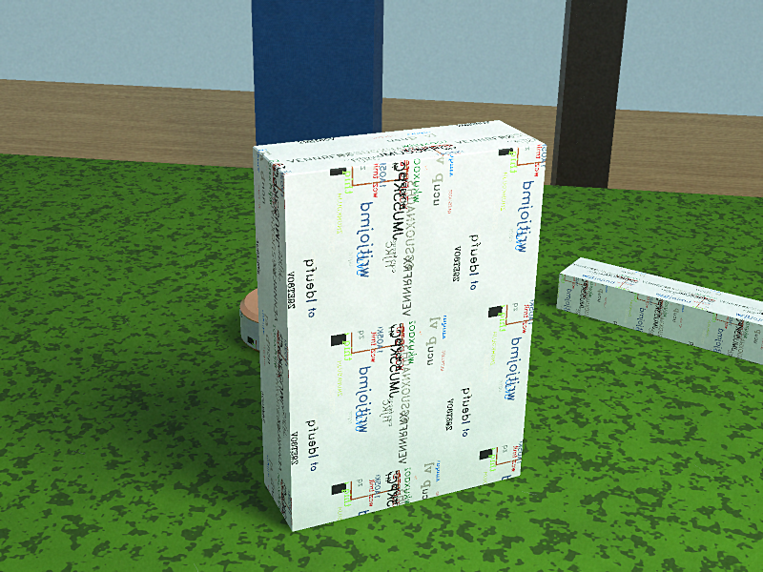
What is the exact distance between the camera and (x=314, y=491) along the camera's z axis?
673mm

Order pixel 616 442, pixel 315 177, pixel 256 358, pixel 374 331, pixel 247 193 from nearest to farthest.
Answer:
1. pixel 315 177
2. pixel 374 331
3. pixel 616 442
4. pixel 256 358
5. pixel 247 193

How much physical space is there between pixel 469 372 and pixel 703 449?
207 mm

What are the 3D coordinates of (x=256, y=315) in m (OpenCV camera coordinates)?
(-0.104, 0.024, 0.887)

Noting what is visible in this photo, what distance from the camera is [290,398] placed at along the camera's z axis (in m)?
0.639

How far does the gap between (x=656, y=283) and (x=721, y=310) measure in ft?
0.225

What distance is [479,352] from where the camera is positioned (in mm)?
683

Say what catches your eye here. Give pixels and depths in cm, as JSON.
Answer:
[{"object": "box", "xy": [394, 314], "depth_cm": 64.6}]

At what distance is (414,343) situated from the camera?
0.660 meters

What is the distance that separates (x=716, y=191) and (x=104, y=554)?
3.865m

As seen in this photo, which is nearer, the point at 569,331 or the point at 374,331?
the point at 374,331

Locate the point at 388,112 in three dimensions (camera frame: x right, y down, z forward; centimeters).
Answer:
(3.5, -84.3, 519.3)

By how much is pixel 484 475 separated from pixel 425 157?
23.5 cm

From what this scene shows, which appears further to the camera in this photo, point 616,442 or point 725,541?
point 616,442

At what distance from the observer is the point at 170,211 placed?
3.967 feet

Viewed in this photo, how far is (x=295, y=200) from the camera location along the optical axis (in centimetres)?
59.0

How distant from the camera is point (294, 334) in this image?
2.043ft

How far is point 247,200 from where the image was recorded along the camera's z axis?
124.5cm
